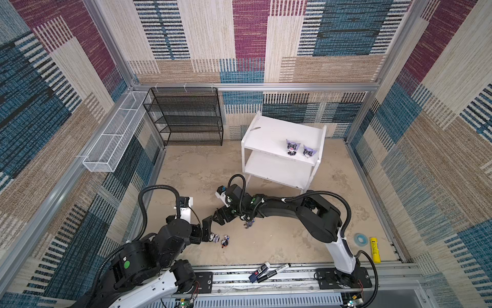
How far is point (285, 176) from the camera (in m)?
0.866
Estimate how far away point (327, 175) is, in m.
1.067
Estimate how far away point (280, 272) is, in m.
0.769
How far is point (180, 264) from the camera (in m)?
0.670
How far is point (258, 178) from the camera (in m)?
0.875
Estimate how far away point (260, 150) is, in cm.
74.0
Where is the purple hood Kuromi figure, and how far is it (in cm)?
(307, 152), 68.0 cm
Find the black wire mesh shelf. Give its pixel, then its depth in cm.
(183, 119), 114.0 cm
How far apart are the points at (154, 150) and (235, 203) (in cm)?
72.9
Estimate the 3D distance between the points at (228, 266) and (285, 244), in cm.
25.8
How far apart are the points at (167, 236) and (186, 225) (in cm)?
5.8
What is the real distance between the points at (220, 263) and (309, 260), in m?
0.367
